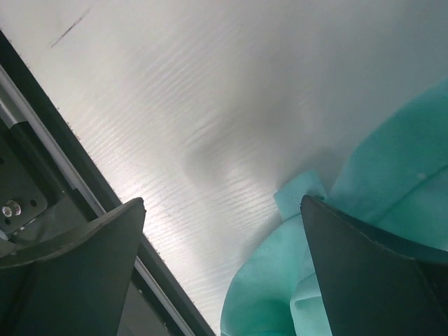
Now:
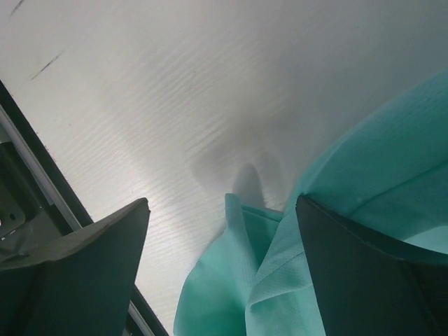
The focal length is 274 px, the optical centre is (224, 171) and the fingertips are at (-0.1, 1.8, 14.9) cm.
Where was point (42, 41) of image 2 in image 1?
[63, 1]
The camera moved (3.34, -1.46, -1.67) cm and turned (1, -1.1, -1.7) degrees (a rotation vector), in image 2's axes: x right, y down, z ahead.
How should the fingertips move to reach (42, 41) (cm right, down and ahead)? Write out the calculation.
Match in image 1: (63, 1)
Lens distortion: small
With the camera's turn undone = (63, 1) rotated by (-1, 1.1, 1.7) degrees = (77, 5)
Disparity in y = 5 - 41 = -36 px
Pixels from centre = 5 - 171 = -166 px
Depth = (focal length · move down - pixels from centre · move ahead) / disparity = (274 · (-1.46) - (-166) · (-1.67)) / (-36) = (-400.04 - 277.22) / (-36) = -677.26 / (-36) = 18.8 cm
Right of the camera ≈ -12.7 cm
Down from the camera ≈ -9.0 cm
Offset = (right, down, depth) - fingertips = (-12.7, -9.0, 18.8) - (-0.1, 1.8, 14.9) = (-12.6, -10.8, 3.9) cm
Between the fingers? no
